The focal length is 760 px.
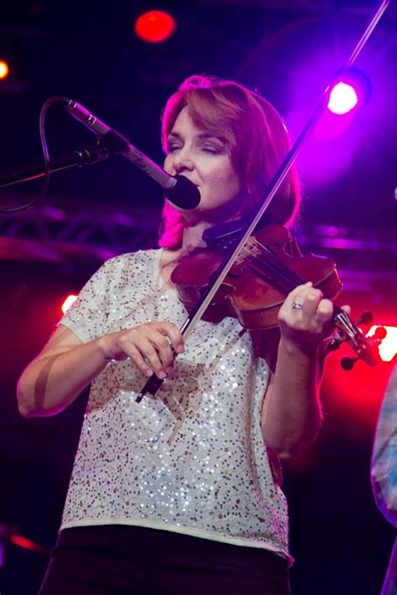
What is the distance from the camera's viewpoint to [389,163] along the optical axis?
18.4 ft

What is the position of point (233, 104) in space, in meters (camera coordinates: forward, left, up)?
(2.37, -0.11, 0.60)

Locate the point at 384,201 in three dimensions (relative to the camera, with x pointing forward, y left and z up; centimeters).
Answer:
(582, -142, 74)

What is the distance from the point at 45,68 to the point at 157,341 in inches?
167

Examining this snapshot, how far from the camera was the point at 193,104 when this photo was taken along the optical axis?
2363 millimetres

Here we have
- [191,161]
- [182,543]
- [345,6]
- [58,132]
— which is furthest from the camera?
[58,132]

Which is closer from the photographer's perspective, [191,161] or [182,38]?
[191,161]

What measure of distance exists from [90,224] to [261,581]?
5.21 m

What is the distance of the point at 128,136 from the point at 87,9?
981 mm

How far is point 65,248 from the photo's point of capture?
20.6 ft

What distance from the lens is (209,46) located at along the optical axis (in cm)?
513

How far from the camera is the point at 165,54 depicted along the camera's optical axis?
5.25 metres

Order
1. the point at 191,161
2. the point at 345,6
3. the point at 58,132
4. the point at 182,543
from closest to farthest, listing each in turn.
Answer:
the point at 182,543 < the point at 191,161 < the point at 345,6 < the point at 58,132

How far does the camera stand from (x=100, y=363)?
1902 mm

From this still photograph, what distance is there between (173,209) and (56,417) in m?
4.69

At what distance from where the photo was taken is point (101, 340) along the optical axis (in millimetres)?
1890

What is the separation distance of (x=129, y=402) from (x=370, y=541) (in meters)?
4.57

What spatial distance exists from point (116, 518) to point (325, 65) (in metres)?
3.97

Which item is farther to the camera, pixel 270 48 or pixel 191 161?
pixel 270 48

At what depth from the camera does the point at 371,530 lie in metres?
5.99

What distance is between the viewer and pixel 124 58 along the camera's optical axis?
209 inches

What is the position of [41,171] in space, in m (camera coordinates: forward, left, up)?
(1.79, 0.37, 0.30)

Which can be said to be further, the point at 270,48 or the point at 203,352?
the point at 270,48
